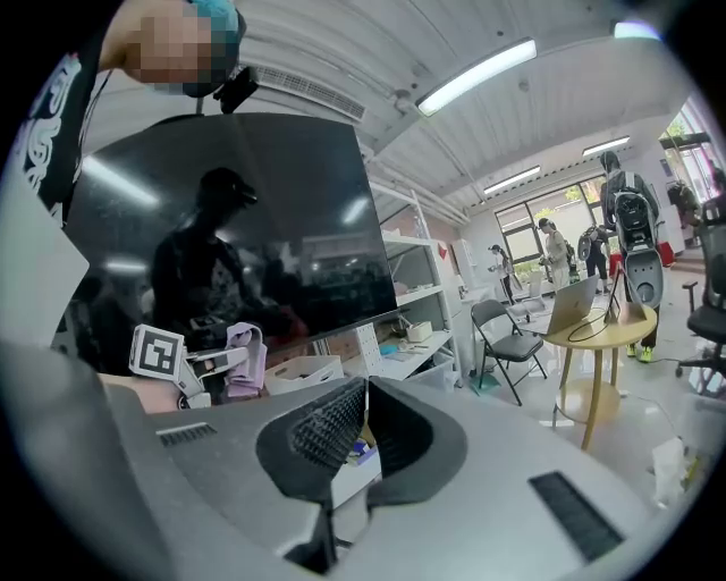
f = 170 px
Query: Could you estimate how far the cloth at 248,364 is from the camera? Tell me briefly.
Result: The cloth at 248,364 sits about 25.9 cm away.
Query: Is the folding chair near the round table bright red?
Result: No, it's black.
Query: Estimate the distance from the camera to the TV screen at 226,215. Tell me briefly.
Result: 30.9 cm from the camera.
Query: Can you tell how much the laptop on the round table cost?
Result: No, I can't tell its price.
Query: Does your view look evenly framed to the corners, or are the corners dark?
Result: The corners are dark.
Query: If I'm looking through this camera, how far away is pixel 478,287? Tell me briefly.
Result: The depth is 364.0 cm.
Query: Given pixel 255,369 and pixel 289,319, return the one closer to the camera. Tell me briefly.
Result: Pixel 255,369, I think.
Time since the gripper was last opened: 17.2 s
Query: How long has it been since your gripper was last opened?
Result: 17.2 s
